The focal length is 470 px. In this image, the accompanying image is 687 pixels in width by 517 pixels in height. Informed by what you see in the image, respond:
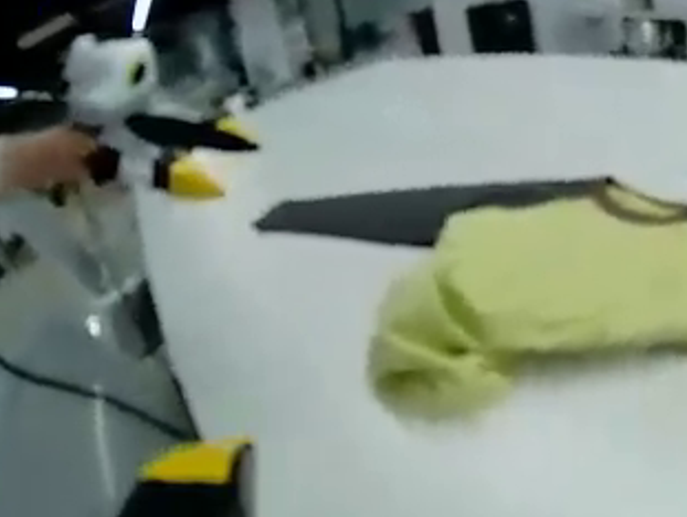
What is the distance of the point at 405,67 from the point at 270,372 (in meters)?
1.484

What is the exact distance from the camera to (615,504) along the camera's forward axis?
188 millimetres

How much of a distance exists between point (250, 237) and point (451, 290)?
0.409m

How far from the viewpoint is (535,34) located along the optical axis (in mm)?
2404

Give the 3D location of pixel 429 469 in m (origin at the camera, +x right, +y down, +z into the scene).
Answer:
(0.045, 0.128, 0.258)

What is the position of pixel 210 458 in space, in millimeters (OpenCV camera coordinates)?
(-35, 48, 104)

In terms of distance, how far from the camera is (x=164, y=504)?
0.276ft

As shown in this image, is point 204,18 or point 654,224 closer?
point 654,224

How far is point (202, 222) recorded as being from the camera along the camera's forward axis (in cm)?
79.2

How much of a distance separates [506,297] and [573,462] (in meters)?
0.131

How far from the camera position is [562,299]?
0.303 m

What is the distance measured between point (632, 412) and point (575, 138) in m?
0.491

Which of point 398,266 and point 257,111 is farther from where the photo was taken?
point 257,111

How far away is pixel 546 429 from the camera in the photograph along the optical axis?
24.7 cm

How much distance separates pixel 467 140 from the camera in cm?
71.6

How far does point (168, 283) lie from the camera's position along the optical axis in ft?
2.030

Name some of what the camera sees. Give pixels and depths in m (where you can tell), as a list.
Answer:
- cable [47, 385]
- black sleeve [411, 213]: 0.551 m

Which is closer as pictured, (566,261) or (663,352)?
(663,352)
